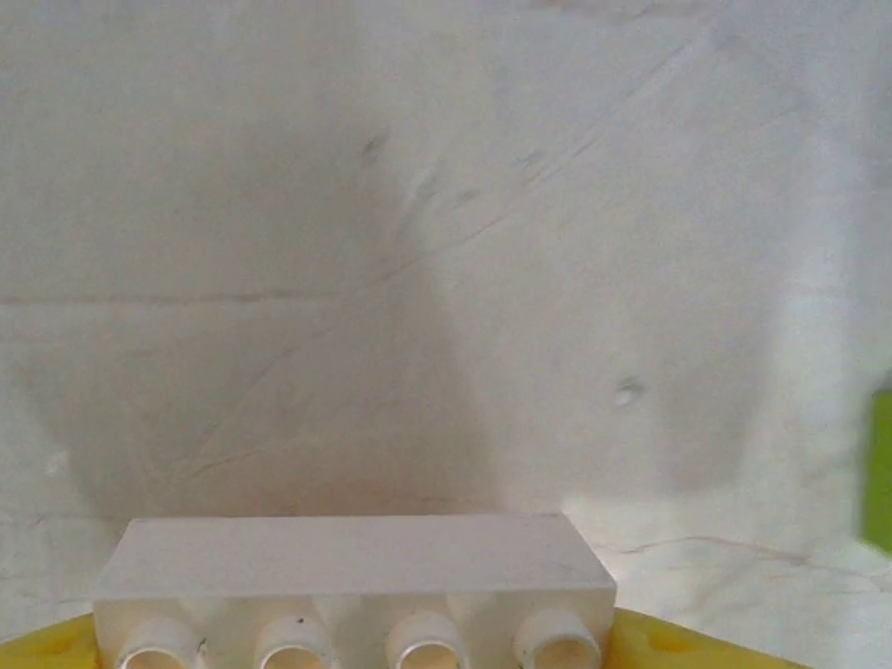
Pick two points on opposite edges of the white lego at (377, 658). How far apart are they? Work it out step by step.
Real span ≈ 6.1 cm
Edges: (101, 662), (603, 655)
Span in the image = √((603 - 101)² + (662 - 655)²) = 502 px
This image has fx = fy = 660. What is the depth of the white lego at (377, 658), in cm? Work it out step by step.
Depth = focal length · real span / span in the image = 660 · 6.1 / 502 = 8.0 cm
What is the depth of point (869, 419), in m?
0.122
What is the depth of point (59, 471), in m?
0.109
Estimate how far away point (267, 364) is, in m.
0.107
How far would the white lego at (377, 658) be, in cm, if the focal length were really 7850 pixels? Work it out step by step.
Depth = focal length · real span / span in the image = 7850 · 6.1 / 502 = 95.4 cm
